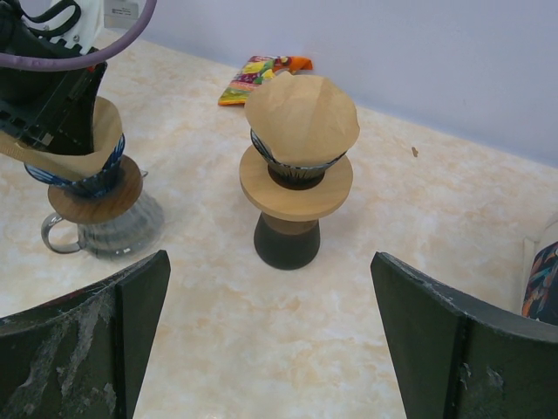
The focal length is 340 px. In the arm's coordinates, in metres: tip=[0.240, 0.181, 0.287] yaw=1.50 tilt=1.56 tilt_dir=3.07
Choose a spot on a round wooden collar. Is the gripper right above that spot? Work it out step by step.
Round wooden collar: pixel (285, 204)
Where the gripper would land: (264, 394)
Gap right in the image ≈ 0.015 m
Gap up in the image ≈ 0.138 m
Image right, in the arm's axes = (cos(yaw), sin(yaw)) = (cos(1.50), sin(1.50)) = (0.071, 0.997)
Image up, in the arm's axes = (-sin(yaw), cos(yaw)) = (-0.997, 0.071)
Move = gap right * image right + gap up * image up = 0.015 * (0.071, 0.997) + 0.138 * (-0.997, 0.071) = (-0.137, 0.025) m
Goal = tip + move = (0.240, 0.181) + (-0.137, 0.025) = (0.103, 0.206) m
Distance to move = sqrt((-0.137)^2 + 0.025^2) = 0.139 m
Lined up (within 0.02 m)? 0.139 >= 0.02, so no
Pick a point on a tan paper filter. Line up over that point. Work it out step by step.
Tan paper filter: pixel (301, 115)
Where the gripper would land: (264, 394)
Gap right in the image ≈ 0.026 m
Gap up in the image ≈ 0.182 m
Image right, in the arm's axes = (cos(yaw), sin(yaw)) = (cos(1.50), sin(1.50)) = (0.071, 0.997)
Image up, in the arm's axes = (-sin(yaw), cos(yaw)) = (-0.997, 0.071)
Move = gap right * image right + gap up * image up = 0.026 * (0.071, 0.997) + 0.182 * (-0.997, 0.071) = (-0.180, 0.039) m
Goal = tip + move = (0.240, 0.181) + (-0.180, 0.039) = (0.060, 0.220) m
Distance to move = sqrt((-0.180)^2 + 0.039^2) = 0.184 m
Lined up already (within 0.02 m)? 0.184 >= 0.02, so no
